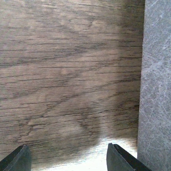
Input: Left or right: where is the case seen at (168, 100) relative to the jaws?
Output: Right.
